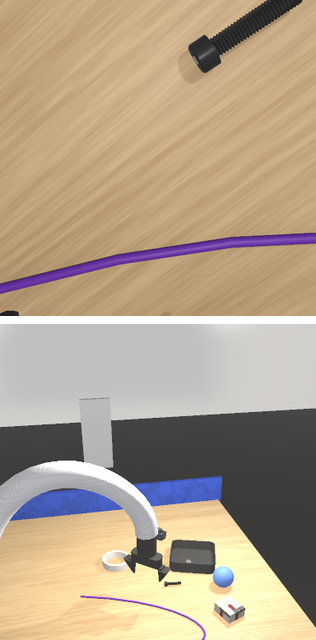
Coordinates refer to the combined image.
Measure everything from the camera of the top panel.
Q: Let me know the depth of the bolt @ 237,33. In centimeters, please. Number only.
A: 15.3
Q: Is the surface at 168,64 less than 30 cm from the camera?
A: yes
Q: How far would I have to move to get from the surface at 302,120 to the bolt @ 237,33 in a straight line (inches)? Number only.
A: 2.3
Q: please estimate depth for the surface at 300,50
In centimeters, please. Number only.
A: 16.5
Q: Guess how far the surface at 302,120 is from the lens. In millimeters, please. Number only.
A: 173
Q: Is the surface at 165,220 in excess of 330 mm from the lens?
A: no
